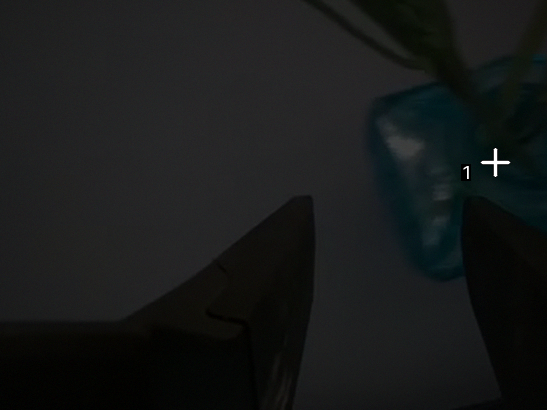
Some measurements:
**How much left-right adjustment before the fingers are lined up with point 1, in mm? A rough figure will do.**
Looks like 36 mm right.

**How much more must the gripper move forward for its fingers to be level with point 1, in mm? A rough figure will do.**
48 mm more.

